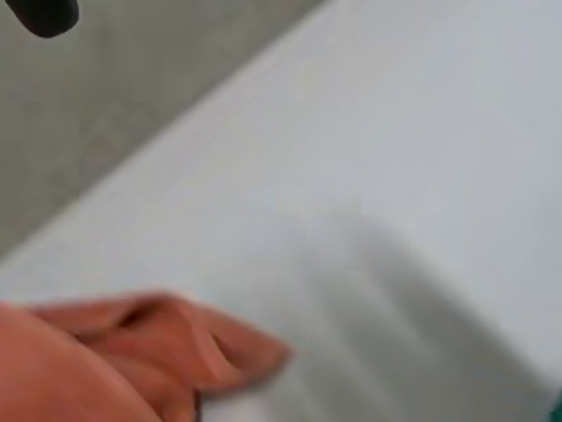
[request] Depth reading at the surface at (536, 60)?
A. 152.1 cm
B. 18.7 cm
C. 75.6 cm
D. 37.6 cm
[reply] D.
[request] Need to know if the surface at (538, 129) is further from the camera than the surface at (237, 104).
A. No
B. Yes
[reply] A.
[request] What's the camera's distance to the surface at (266, 310)?
A. 35.5 cm
B. 50.0 cm
C. 25.1 cm
[reply] A.
[request] Can you estimate how far the surface at (266, 310) is from the surface at (237, 104)?
A. 39.6 cm
B. 18.6 cm
C. 27.1 cm
[reply] C.
[request] Please verify whether the lens is less than 30 cm from the surface at (329, 173).
A. Yes
B. No
[reply] B.
[request] I need the actual distance from the surface at (538, 129) to the surface at (257, 173), not the on-screen one.
A. 37.2 cm
B. 19.8 cm
C. 10.6 cm
[reply] B.
[request] Could you work out the distance between the surface at (151, 166) and the surface at (329, 173)?
A. 22.6 cm
B. 11.5 cm
[reply] A.
[request] Camera distance of the surface at (257, 173)?
A. 47.2 cm
B. 79.3 cm
[reply] A.
